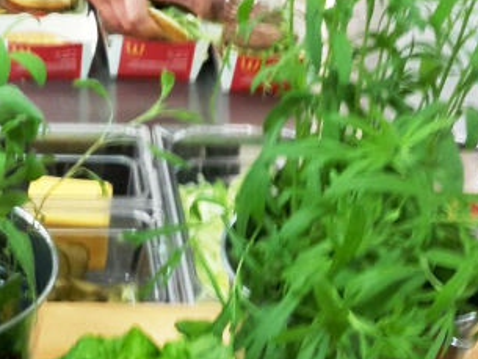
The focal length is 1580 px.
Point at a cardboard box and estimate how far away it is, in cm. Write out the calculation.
Location: (154, 57)
Endpoints: (107, 55), (206, 58)
Apparent span = sqrt((206 - 107)^2 + (58 - 55)^2) = 99 px
Real span: about 9.5 cm
Distance = focal length * real span / apparent span = 1580 * 9.5 / 99 = 151.6 cm
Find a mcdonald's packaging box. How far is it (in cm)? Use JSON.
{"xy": [44, 44], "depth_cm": 149.0}
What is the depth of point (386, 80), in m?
1.032
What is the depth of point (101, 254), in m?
1.299
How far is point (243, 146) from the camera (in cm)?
142.6
